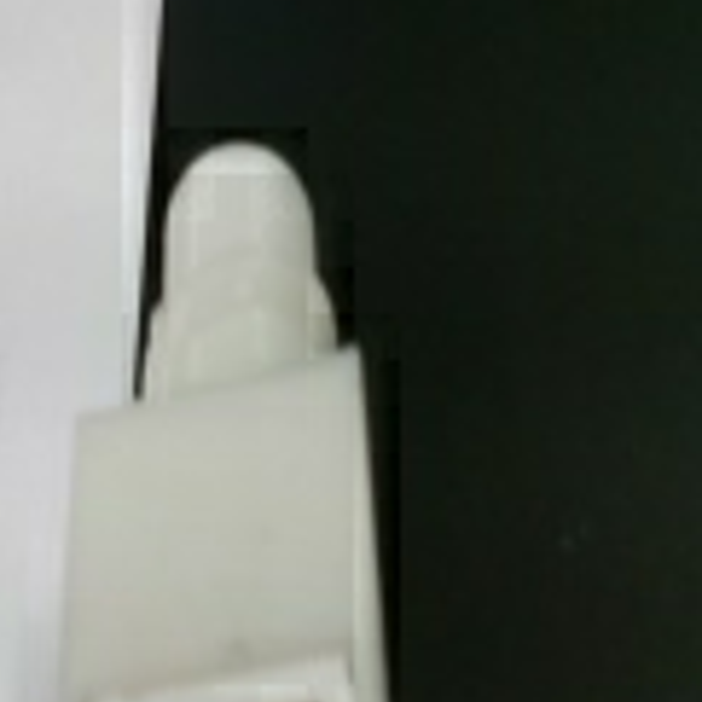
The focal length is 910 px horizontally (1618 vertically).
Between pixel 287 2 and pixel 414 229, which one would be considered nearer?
pixel 414 229

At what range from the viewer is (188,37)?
0.533 ft

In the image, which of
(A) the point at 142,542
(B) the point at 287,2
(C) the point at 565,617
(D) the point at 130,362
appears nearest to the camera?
(A) the point at 142,542

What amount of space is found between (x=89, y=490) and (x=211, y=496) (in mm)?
13

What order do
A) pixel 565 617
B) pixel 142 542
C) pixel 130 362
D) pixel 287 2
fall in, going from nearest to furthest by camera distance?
pixel 142 542
pixel 565 617
pixel 130 362
pixel 287 2

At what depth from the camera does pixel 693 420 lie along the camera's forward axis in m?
0.124

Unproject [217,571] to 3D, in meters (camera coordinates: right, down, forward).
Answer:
(-0.013, 0.012, 0.085)

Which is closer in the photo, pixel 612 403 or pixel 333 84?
pixel 612 403

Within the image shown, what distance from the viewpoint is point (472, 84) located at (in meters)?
0.151

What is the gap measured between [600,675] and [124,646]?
0.191 ft

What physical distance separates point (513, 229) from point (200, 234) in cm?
5.0

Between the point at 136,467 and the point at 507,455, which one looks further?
the point at 507,455

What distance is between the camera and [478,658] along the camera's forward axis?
0.373 feet

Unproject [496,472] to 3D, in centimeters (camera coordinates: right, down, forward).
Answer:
(1.9, 0.9, 12.3)

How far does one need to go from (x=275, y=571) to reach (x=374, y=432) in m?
0.045

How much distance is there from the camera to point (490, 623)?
0.379 ft

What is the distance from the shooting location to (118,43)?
16.3 centimetres

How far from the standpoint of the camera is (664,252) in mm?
134

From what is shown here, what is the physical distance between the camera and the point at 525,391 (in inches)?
5.03

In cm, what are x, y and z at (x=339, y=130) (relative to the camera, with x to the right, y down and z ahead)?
(-0.2, -2.0, 15.0)

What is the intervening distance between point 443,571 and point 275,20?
0.070 m

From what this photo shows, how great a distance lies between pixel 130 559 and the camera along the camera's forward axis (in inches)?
3.42

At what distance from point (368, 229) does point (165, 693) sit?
0.069 meters
